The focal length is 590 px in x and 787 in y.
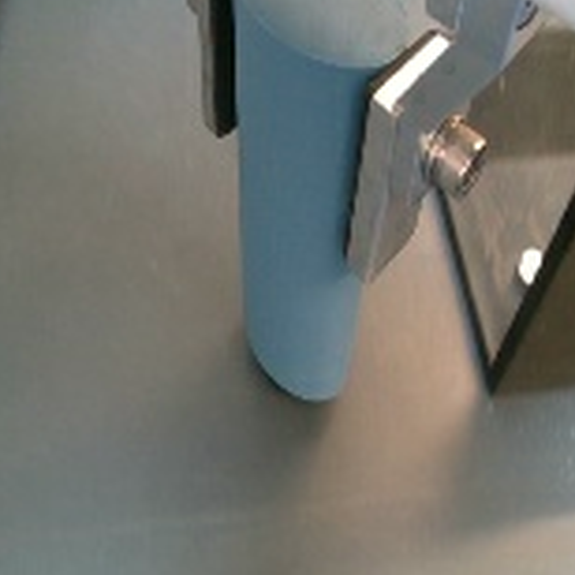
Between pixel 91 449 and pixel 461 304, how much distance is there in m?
0.14

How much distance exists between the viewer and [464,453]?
196 millimetres

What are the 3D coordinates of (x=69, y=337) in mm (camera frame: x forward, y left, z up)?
(209, 79, -14)

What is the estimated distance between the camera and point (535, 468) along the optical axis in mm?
195

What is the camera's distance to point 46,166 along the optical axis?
0.806ft

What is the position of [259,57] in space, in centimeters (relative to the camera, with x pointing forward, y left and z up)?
(11.9, 0.6, 3.5)

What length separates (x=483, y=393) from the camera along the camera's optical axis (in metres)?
0.21

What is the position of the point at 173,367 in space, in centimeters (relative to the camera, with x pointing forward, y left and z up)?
(20.6, 4.0, -2.1)

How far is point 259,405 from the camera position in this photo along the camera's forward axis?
201 mm

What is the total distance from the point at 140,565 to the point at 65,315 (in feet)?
0.25

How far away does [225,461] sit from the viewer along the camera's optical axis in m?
0.19

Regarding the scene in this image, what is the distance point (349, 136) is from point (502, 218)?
0.13m

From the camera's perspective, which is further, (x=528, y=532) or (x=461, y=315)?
(x=461, y=315)

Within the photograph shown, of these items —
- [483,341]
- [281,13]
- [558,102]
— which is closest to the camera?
[281,13]

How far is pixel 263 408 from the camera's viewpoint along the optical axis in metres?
0.20

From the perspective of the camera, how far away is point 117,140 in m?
0.25

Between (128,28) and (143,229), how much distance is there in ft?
0.33

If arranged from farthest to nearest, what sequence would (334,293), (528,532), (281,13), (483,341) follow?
(483,341) → (528,532) → (334,293) → (281,13)

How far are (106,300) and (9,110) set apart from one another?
0.318 ft

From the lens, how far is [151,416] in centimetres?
19.7

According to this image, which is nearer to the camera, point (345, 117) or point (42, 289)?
point (345, 117)

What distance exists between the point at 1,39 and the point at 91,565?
205 millimetres

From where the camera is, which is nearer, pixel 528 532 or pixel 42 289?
pixel 528 532
